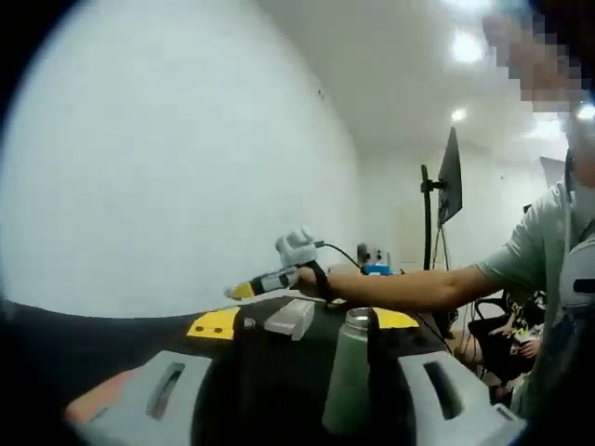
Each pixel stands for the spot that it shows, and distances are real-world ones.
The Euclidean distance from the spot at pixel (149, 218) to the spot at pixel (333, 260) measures 55.4 inches.
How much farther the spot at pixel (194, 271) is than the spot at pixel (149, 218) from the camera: 5.1 inches.
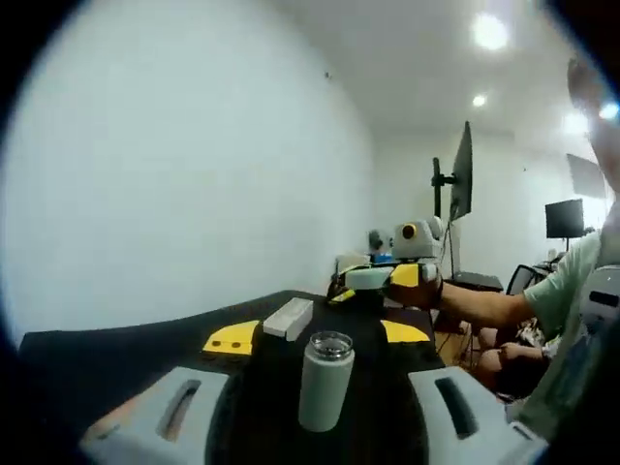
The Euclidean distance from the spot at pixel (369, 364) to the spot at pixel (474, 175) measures 100.2 inches.
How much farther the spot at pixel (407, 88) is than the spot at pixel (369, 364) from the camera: 42.6 inches.
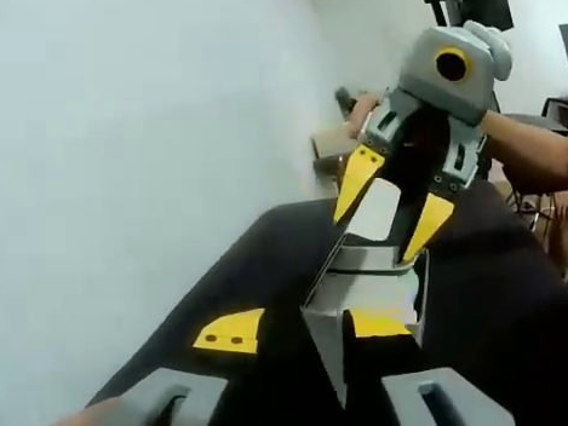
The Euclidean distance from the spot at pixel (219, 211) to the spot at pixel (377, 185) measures 21.4 inches.
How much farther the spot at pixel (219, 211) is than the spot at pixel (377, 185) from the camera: 19.5 inches.
